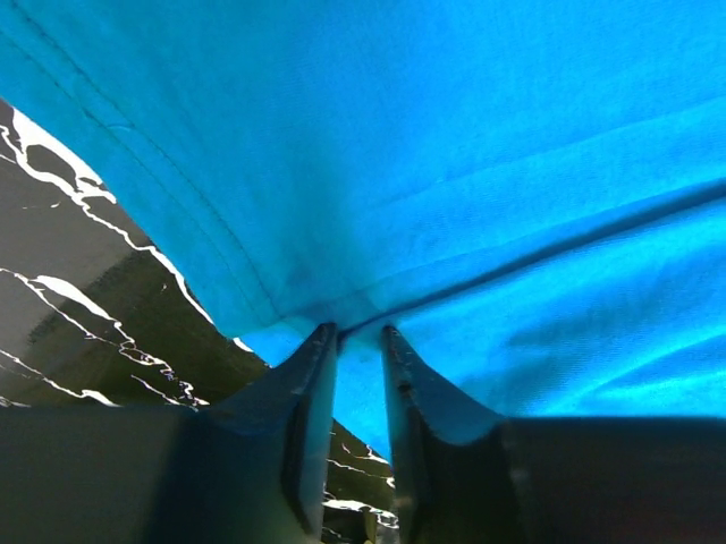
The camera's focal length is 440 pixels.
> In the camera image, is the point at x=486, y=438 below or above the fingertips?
below
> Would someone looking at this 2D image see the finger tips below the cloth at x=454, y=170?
yes
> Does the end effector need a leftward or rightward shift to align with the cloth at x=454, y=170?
right
